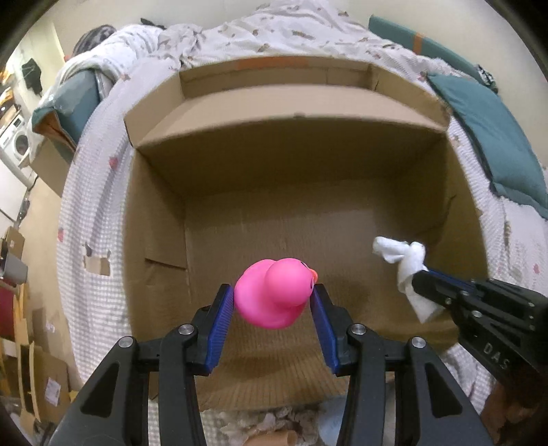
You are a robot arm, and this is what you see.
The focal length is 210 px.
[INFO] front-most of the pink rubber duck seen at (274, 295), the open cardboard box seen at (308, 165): the pink rubber duck
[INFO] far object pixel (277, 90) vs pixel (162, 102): pixel (277, 90)
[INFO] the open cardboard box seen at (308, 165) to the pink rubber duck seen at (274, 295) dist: 13.5 cm
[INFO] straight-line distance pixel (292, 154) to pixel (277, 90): 10.5 cm
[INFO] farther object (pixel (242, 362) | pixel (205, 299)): pixel (205, 299)
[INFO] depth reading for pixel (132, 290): 10.7 cm
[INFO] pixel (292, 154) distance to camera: 17.3 cm
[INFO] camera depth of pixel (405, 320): 18.5 cm
